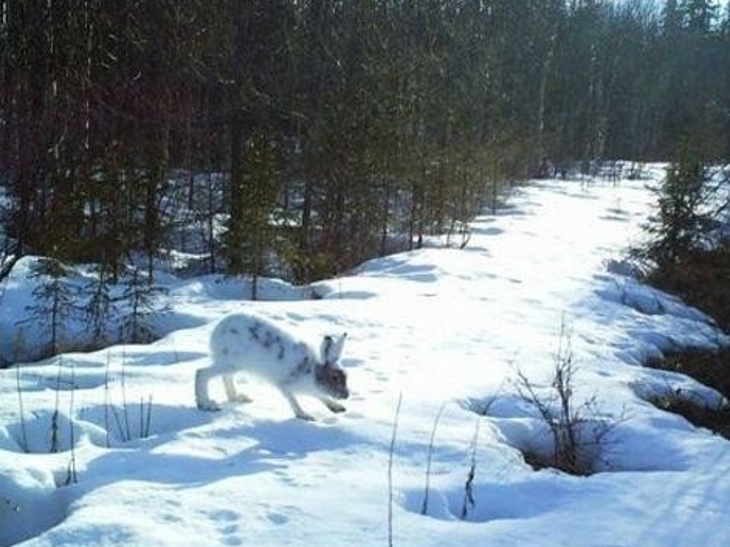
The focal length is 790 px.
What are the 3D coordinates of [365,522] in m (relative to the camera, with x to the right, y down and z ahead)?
(0.00, 1.45, 4.62)

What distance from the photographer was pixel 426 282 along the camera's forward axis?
553 inches

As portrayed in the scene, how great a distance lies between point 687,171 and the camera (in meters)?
17.8

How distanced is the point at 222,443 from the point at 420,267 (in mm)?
9753

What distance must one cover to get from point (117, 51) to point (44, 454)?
15.4m

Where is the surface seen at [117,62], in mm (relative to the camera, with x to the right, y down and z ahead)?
(-5657, -4828, 18451)

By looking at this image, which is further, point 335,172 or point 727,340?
point 335,172

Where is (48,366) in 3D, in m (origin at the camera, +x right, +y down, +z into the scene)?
(-3.10, 0.91, 8.00)

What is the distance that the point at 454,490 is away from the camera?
532 cm

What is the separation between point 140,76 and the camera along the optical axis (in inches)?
751

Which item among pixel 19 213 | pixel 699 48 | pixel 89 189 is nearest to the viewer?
pixel 19 213

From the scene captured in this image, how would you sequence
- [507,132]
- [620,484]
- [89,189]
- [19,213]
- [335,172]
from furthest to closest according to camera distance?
[507,132] → [335,172] → [89,189] → [19,213] → [620,484]

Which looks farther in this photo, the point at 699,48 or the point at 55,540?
the point at 699,48

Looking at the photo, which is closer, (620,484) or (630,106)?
(620,484)

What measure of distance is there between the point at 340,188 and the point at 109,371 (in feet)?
34.5

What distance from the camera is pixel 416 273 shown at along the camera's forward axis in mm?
14867

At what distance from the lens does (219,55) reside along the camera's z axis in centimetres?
1894

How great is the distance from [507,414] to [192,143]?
16882mm

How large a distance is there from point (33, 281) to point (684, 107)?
6027 centimetres

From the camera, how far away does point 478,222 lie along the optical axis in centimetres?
2474

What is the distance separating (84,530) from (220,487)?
0.94 meters

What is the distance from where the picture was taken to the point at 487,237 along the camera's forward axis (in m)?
21.4

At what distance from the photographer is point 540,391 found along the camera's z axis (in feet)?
26.0
